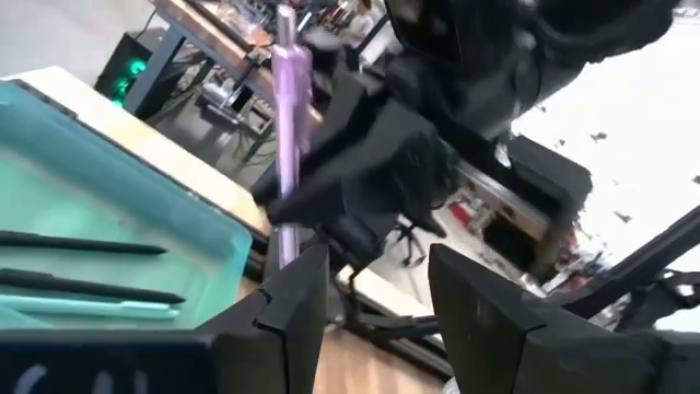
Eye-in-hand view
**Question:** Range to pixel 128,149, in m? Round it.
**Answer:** 0.43 m

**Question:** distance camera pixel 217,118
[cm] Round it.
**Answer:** 238 cm

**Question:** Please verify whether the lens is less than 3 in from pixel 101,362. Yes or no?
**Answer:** yes

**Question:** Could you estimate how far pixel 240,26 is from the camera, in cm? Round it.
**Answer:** 143 cm

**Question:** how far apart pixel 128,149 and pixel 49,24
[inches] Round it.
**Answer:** 94 in

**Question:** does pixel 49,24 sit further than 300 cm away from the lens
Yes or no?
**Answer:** no

